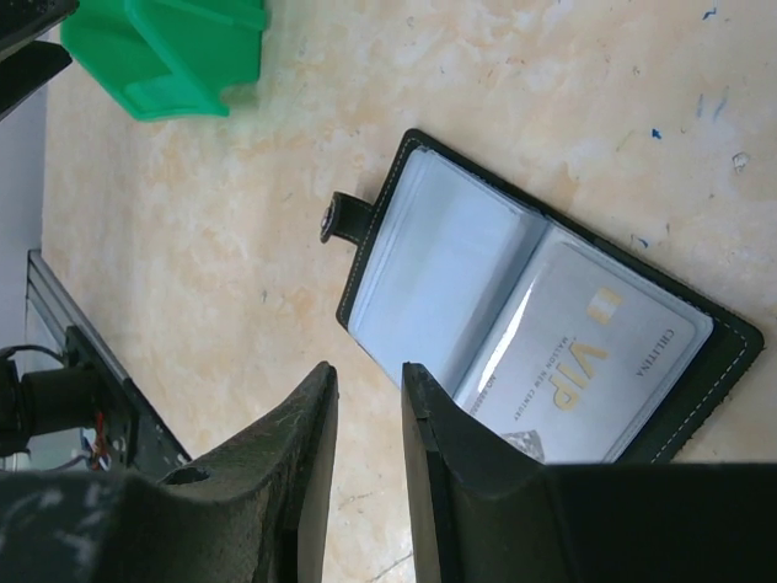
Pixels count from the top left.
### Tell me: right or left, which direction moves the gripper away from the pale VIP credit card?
left

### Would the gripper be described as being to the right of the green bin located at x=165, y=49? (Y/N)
Y

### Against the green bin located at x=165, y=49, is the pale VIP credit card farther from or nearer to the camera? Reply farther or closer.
closer

